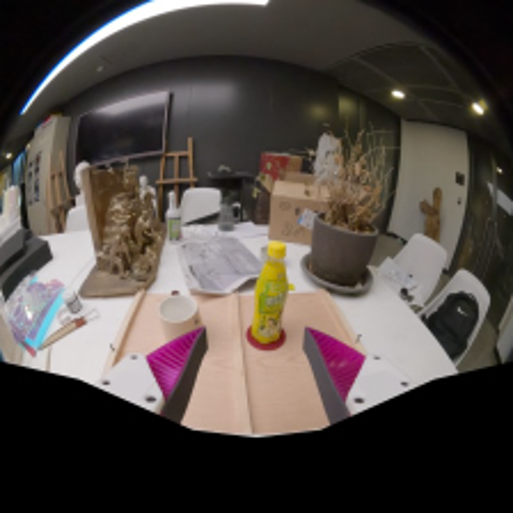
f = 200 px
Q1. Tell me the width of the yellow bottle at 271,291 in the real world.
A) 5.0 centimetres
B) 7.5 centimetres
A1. A) 5.0 centimetres

